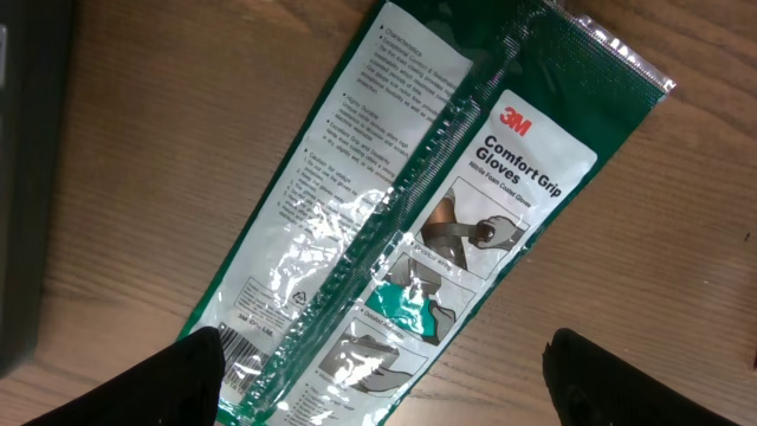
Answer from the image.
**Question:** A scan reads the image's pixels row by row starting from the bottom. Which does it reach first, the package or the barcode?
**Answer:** The barcode.

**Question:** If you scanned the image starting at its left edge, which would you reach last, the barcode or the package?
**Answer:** The package.

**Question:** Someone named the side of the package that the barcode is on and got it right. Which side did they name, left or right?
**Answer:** Left.

